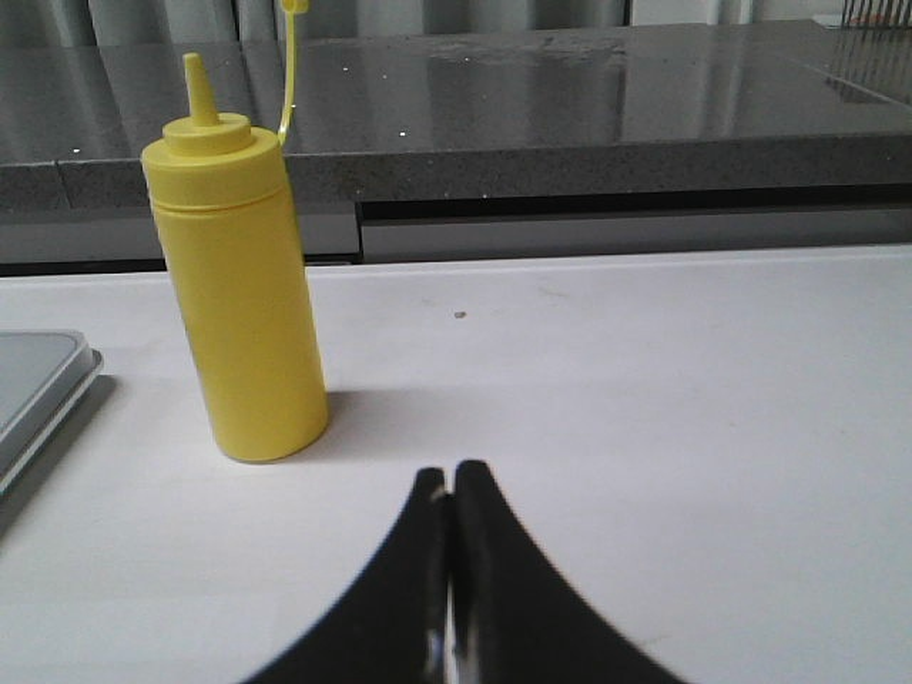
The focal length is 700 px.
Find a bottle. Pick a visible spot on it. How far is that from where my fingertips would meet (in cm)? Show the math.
Where the fingertips would meet: pixel (469, 518), depth ≈ 11.7 cm
Bottle: pixel (217, 177), depth ≈ 29.8 cm
Ahead = object depth - fingertip depth = 29.8 - 11.7 = 18.1 cm
Right of the fingertips ≈ -10.2 cm
Down from the fingertips ≈ -9.4 cm
Distance = √(ahead² + right² + down²) = √(18.1² + (-10.2)² + (-9.4)²) = 22.8 cm
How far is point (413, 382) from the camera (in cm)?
43.7
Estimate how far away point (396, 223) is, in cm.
58.5
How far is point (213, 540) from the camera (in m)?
0.331
